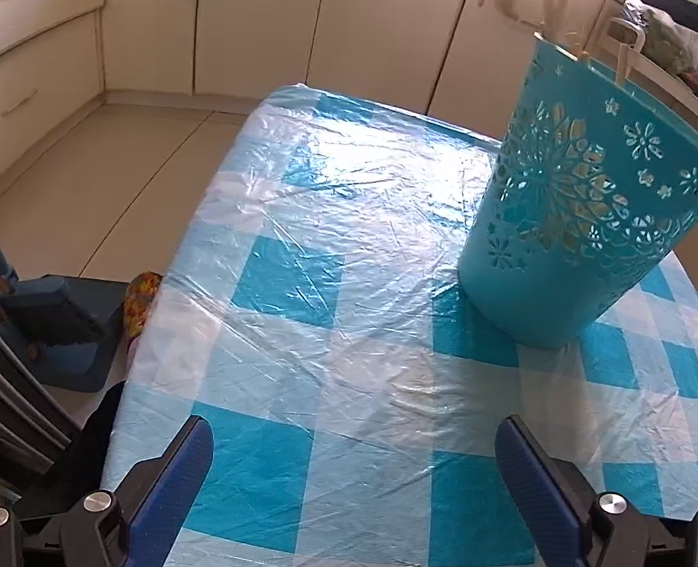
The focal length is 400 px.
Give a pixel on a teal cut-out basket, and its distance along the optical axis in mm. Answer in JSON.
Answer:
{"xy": [593, 209], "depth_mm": 150}

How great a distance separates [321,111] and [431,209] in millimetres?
157

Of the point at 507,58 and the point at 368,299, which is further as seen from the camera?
the point at 507,58

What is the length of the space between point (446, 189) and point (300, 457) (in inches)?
9.79

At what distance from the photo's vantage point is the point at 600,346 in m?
0.241

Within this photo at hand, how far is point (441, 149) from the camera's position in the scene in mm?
366

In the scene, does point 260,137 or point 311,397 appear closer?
point 311,397

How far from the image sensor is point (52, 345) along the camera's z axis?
468 mm

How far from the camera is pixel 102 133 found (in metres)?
1.044

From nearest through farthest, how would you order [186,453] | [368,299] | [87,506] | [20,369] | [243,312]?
1. [87,506]
2. [186,453]
3. [243,312]
4. [368,299]
5. [20,369]

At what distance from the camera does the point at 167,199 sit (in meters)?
0.892

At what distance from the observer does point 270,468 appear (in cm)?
14.9

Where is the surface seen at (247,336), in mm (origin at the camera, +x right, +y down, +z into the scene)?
(-50, 25, 190)

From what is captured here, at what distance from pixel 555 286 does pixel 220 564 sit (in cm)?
20.1

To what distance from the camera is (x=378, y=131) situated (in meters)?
0.360

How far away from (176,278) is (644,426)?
31.0cm

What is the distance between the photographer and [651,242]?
14.6 cm

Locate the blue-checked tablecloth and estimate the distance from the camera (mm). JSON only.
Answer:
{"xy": [354, 346], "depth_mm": 200}

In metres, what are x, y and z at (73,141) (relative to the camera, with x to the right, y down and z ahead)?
(-0.886, -0.479, 0.998)
